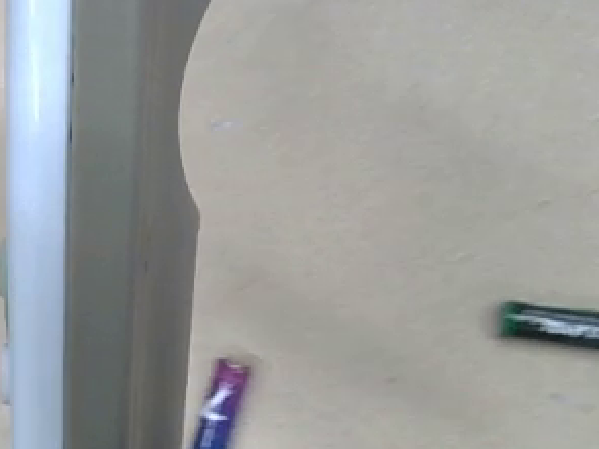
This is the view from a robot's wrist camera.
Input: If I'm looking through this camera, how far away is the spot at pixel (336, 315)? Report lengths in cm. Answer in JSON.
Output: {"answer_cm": 26}
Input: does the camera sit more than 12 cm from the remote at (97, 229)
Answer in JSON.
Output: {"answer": false}
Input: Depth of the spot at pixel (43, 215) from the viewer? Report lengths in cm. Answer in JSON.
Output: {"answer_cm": 9}
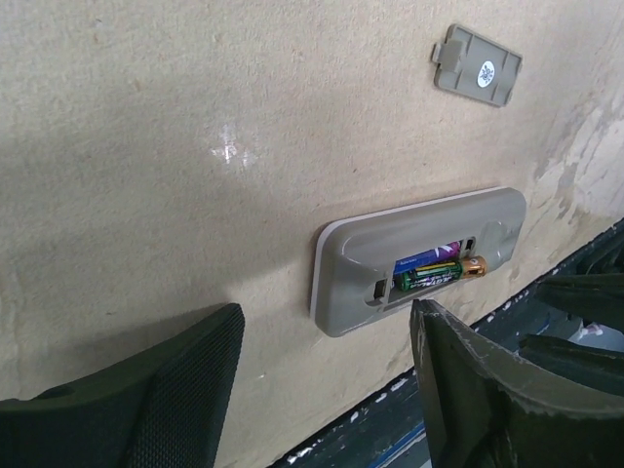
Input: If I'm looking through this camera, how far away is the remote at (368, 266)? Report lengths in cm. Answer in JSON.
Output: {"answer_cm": 16}
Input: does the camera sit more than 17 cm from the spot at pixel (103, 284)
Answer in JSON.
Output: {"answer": false}
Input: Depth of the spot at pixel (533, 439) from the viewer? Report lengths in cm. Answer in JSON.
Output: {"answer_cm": 6}
